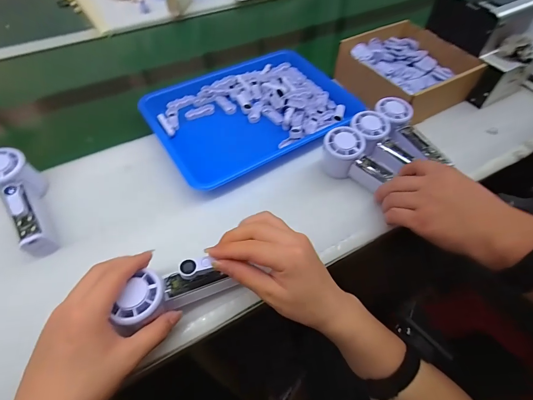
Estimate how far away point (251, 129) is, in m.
0.51
